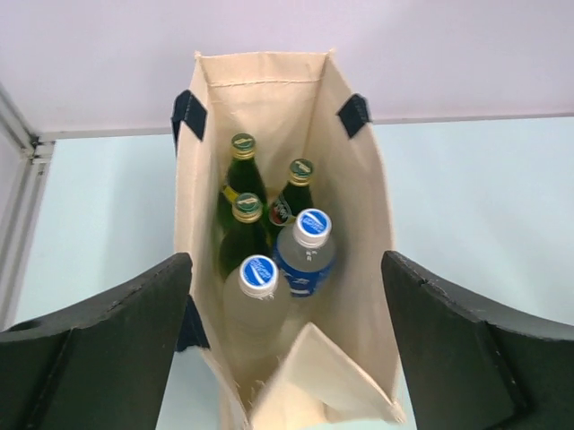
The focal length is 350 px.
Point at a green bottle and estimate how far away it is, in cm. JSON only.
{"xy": [242, 178], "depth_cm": 41.0}
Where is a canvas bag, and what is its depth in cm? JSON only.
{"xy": [290, 98], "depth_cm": 38.7}
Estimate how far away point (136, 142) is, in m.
0.603
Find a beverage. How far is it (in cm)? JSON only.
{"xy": [293, 199], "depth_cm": 39.5}
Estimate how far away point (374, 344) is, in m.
0.271
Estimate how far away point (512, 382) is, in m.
0.064
